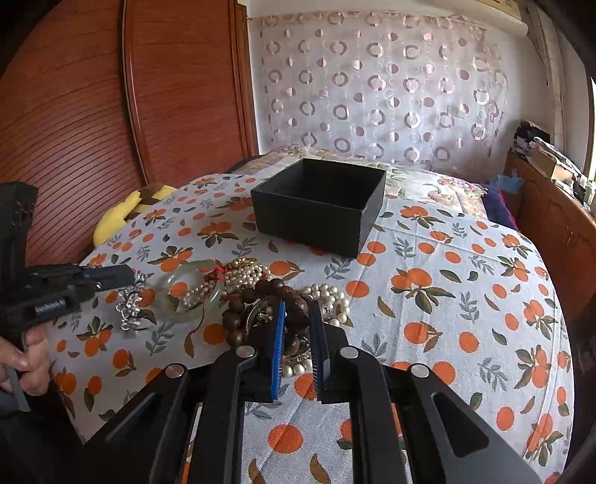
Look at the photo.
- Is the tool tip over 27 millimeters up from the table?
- yes
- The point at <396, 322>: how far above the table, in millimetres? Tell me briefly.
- Relative to the table, the height of the point at <396, 322> is 0 millimeters.
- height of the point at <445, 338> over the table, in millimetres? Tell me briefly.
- Measured up from the table, the point at <445, 338> is at 0 millimeters.
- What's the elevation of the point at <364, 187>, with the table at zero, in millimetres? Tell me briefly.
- Relative to the table, the height of the point at <364, 187> is 31 millimeters.
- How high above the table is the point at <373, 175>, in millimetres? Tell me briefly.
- The point at <373, 175> is 49 millimeters above the table.
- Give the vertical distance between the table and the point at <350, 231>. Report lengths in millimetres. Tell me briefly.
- Relative to the table, the height of the point at <350, 231> is 35 millimeters.
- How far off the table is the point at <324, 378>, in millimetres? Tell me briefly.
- Relative to the table, the height of the point at <324, 378> is 79 millimeters.
